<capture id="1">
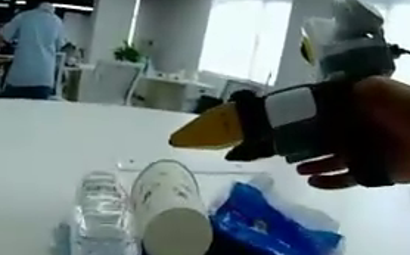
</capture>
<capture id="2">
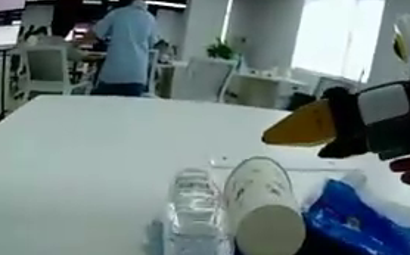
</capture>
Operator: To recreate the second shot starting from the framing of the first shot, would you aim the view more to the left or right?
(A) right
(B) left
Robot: B
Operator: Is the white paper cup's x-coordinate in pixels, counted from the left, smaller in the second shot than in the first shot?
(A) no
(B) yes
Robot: A
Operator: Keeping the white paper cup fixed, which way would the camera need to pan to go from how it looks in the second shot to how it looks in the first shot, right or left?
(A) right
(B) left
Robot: A
